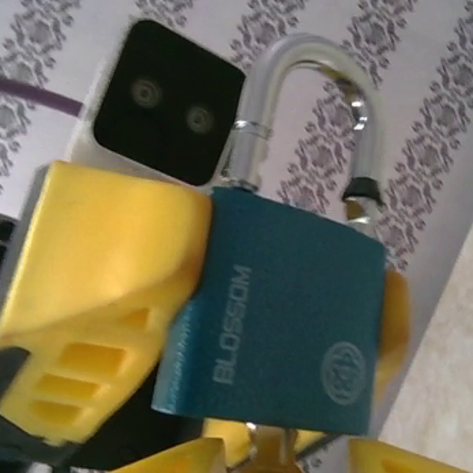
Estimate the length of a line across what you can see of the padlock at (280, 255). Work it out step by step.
Real size ~ 6.7 cm
Opposite edges: (259, 422), (310, 36)
Size in the image = sqrt((310 - 259)**2 + (422 - 36)**2) = 389 px
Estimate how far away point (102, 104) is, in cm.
15.4
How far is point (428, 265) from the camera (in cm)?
73.5
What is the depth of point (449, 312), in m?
0.617
